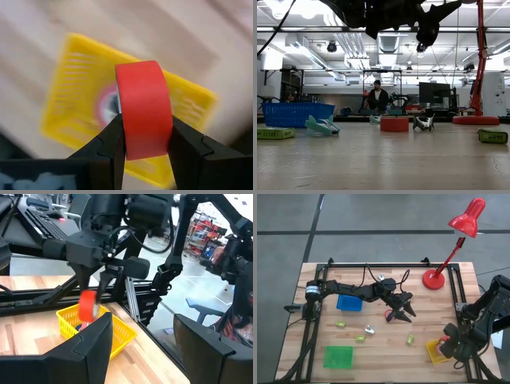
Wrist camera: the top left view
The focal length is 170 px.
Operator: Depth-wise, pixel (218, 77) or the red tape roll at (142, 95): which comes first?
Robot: red tape roll at (142, 95)
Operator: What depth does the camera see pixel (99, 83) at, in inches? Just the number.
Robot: 8.8
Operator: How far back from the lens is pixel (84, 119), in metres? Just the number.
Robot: 0.234
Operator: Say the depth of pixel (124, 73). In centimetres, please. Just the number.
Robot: 9.3
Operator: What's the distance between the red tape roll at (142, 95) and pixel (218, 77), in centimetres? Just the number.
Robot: 16.3
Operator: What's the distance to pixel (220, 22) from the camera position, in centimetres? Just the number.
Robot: 19.2
